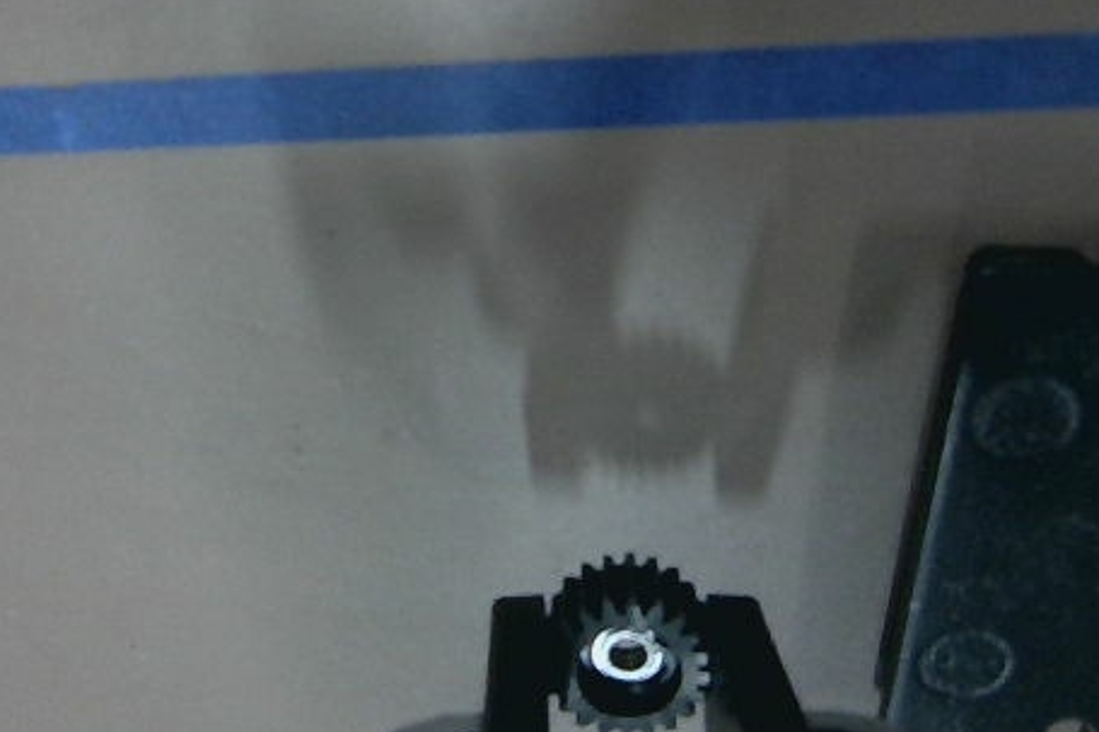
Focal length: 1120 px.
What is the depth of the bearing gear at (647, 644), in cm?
13.8
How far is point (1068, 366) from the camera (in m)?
0.148
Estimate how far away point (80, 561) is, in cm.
19.2
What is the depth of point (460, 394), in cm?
17.0
